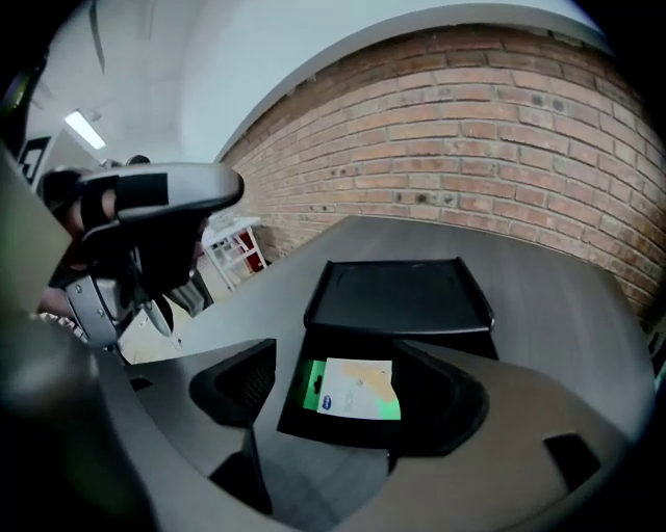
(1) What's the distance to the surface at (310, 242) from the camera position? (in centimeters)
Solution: about 55.8 centimetres
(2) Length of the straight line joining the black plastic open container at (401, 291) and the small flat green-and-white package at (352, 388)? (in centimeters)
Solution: about 13.6 centimetres
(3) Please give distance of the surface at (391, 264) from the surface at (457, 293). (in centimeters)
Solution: about 11.0 centimetres
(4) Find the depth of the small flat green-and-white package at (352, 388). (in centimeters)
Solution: about 14.7 centimetres
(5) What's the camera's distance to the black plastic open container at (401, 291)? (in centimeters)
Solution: about 20.0 centimetres
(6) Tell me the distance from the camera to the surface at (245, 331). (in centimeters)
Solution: about 25.9 centimetres
